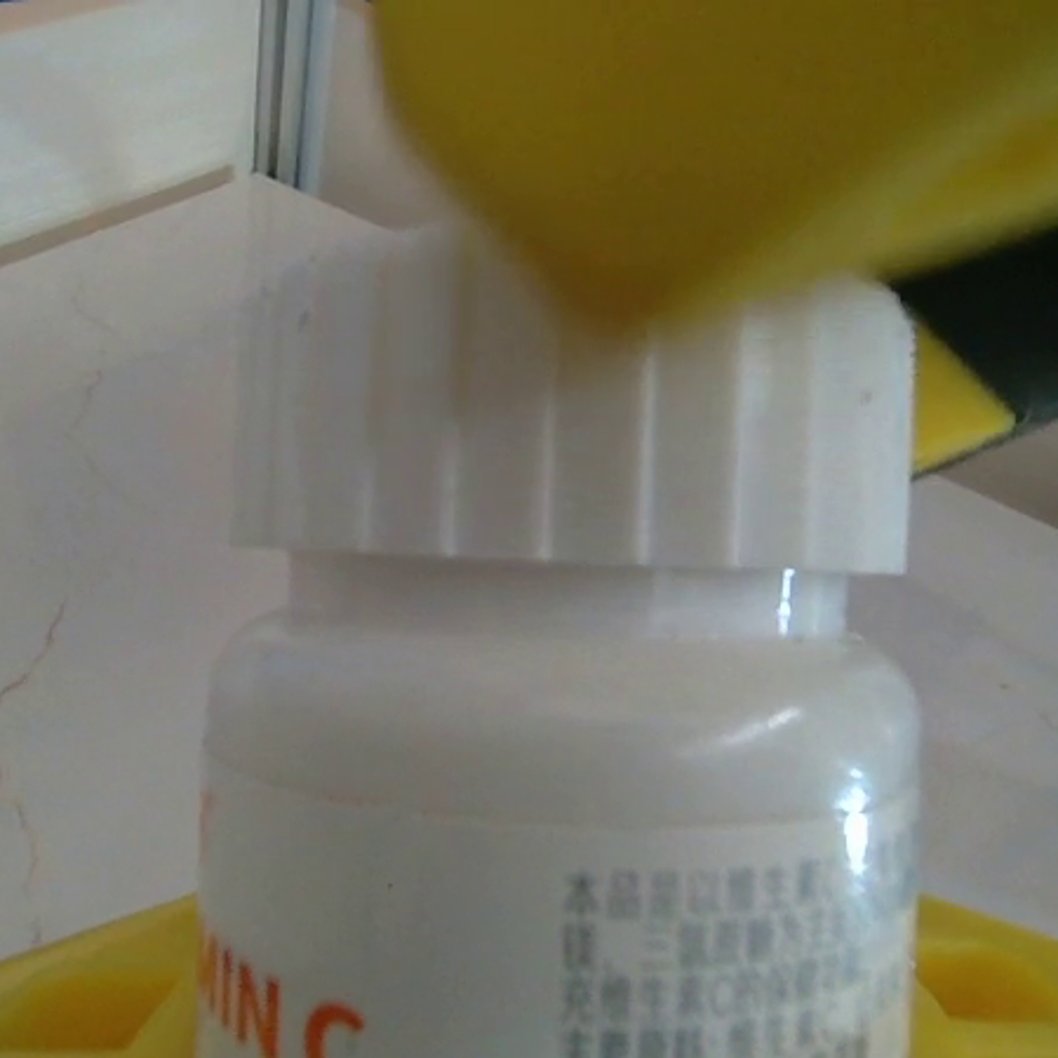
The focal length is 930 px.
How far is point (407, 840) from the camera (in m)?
0.048
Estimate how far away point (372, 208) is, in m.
0.734
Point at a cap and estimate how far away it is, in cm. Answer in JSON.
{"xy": [429, 412], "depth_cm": 5.1}
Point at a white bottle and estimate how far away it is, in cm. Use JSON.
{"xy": [558, 809], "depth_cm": 4.7}
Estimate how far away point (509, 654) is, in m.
0.050
